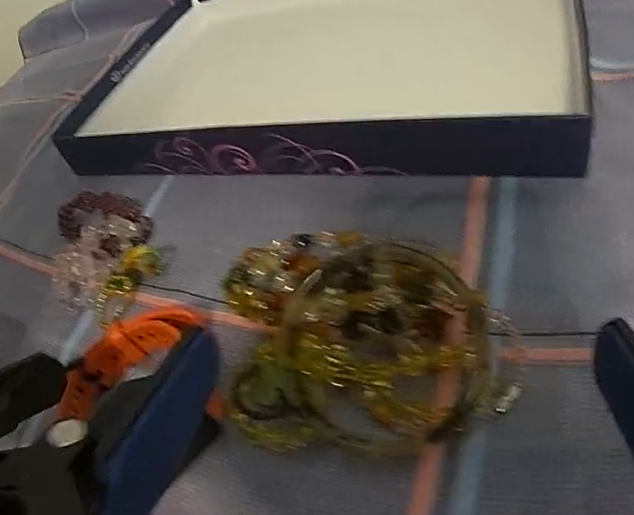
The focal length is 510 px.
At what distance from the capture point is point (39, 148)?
1.125 ft

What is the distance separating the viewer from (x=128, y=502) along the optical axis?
7.3cm

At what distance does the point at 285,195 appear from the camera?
220mm

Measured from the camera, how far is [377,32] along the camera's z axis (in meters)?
0.279

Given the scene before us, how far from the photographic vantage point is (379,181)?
0.206 m

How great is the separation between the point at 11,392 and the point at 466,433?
0.439 feet

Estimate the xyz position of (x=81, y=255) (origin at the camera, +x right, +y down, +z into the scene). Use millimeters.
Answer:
(-115, 2, 228)

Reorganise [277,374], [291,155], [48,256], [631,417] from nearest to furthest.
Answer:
[631,417]
[277,374]
[291,155]
[48,256]

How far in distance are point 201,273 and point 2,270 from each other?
0.153 m

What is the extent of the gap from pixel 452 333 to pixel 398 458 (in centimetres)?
4.1

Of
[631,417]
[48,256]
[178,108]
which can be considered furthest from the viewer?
[178,108]

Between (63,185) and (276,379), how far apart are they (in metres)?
0.221

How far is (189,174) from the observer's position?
25.4 cm

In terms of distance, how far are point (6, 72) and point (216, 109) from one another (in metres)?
0.687

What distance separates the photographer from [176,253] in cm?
22.1

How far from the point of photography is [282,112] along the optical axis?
0.258 meters

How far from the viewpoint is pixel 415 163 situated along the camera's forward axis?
0.635 ft

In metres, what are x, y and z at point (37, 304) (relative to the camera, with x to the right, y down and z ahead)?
(-0.146, 0.028, 0.233)

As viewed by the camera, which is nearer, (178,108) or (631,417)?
(631,417)

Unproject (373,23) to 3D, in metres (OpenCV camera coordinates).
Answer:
(0.032, -0.145, 0.288)

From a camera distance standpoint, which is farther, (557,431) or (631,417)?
(557,431)

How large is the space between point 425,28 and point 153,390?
10.04 inches

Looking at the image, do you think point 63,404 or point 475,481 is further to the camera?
point 63,404
